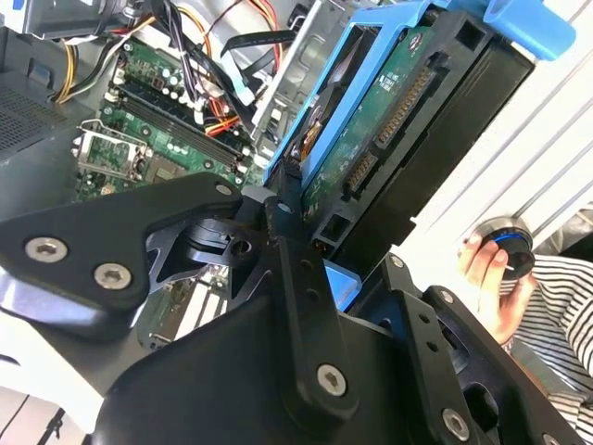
**Question:** What depth does the camera see the surface at 34,367 at?
**Answer:** 0.064 m

**Question:** I'm trying to tell which is farther from the camera, the disk at 371,139 or the surface at 415,351.
**Answer:** the disk at 371,139

**Question:** Any idea how far the surface at 569,286 is from the disk at 371,139?
**Answer:** 0.720 m

**Question:** For the log: distance between the surface at 383,81 and the surface at 34,367?
**Answer:** 0.118 m

**Question:** Could you figure out which of the surface at 569,286 and the surface at 498,31 is farther away?
**Answer:** the surface at 569,286

**Question:** The surface at 390,372 is less than 0.2 m from camera, true? (Y/N)
**Answer:** Y

**Question:** what is distance between the surface at 498,31 and the surface at 390,372
**Answer:** 0.084 m

**Question:** Now find how far the surface at 415,351 is from the surface at 311,197.
**Answer:** 0.071 m

